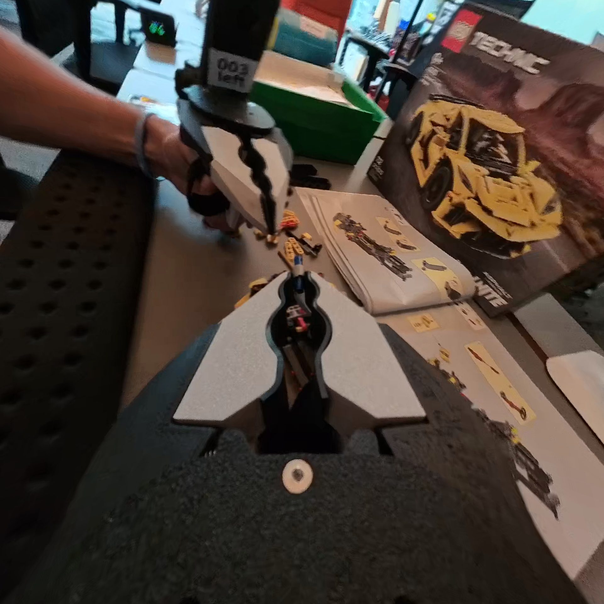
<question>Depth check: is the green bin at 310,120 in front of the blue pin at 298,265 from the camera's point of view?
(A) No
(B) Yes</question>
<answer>(A) No</answer>
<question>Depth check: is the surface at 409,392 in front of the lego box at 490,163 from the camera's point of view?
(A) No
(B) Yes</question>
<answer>(B) Yes</answer>
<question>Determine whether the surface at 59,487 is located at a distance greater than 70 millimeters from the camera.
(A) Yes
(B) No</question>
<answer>(A) Yes</answer>
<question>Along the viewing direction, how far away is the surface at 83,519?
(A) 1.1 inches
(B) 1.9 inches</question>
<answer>(B) 1.9 inches</answer>
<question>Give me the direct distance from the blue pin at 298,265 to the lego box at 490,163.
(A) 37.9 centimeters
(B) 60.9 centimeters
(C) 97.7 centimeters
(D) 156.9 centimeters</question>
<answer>(A) 37.9 centimeters</answer>
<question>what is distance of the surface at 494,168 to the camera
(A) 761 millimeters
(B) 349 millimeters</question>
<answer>(B) 349 millimeters</answer>
